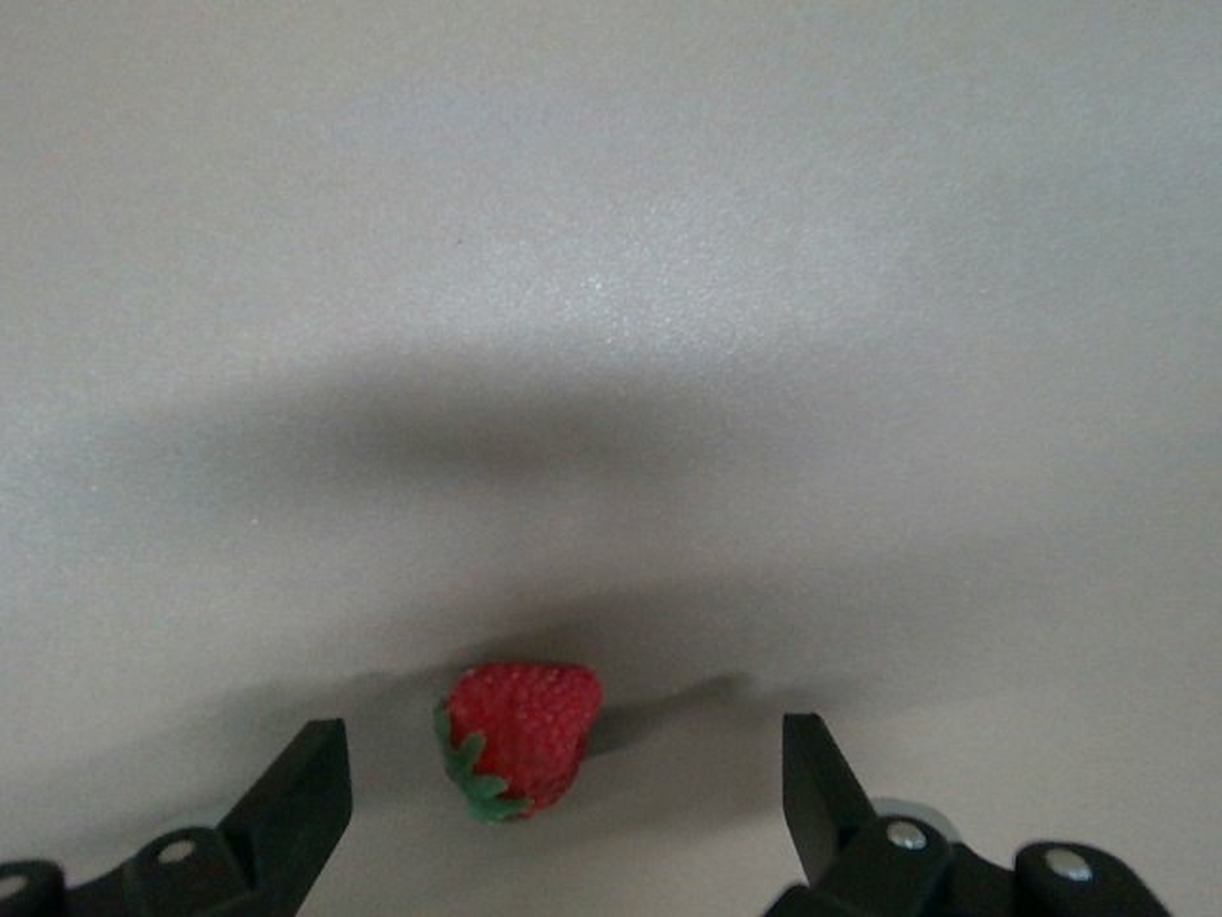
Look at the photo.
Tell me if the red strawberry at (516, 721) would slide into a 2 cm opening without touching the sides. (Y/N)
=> N.
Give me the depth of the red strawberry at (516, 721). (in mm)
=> 153
